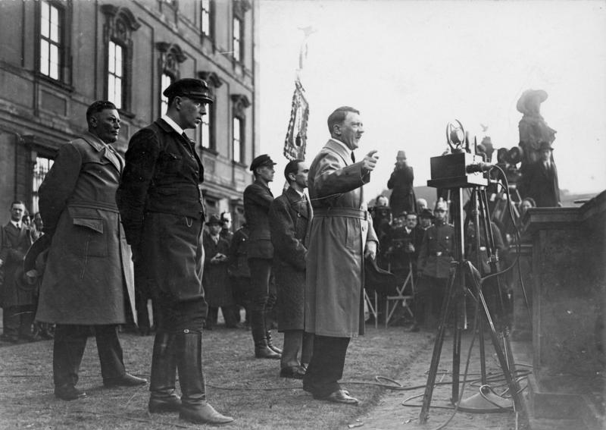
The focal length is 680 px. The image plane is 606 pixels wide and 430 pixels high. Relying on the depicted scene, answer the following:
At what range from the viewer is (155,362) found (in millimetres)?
4094

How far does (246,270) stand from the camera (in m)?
10.9

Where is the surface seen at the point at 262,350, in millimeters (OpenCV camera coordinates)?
(-417, 1396, 6980)

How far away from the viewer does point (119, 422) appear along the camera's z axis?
392 centimetres

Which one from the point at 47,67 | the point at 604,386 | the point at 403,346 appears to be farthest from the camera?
the point at 47,67

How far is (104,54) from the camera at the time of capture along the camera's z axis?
16.6 meters

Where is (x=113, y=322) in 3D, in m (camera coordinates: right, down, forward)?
(-1.35, 0.77, 4.82)

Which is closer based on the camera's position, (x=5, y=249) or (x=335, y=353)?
(x=335, y=353)

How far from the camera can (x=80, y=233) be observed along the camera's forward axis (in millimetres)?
4809

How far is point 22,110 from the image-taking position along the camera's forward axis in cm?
1373

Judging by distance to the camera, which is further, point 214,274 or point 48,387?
point 214,274

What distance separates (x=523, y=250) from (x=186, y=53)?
52.3 ft

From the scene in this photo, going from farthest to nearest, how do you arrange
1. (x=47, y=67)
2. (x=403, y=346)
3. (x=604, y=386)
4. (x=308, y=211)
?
1. (x=47, y=67)
2. (x=403, y=346)
3. (x=308, y=211)
4. (x=604, y=386)

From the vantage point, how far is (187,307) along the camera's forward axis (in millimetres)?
3984

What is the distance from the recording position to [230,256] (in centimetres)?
1088

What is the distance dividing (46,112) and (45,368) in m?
9.54

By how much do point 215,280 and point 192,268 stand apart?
7.18m

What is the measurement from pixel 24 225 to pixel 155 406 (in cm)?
620

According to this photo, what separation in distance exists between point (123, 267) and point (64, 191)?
2.27 ft

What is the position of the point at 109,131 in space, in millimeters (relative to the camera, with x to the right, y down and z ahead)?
(-1456, -627, 5098)

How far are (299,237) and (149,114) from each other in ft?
45.3

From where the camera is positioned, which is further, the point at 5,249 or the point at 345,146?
the point at 5,249

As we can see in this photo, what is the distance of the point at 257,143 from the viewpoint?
87.4ft
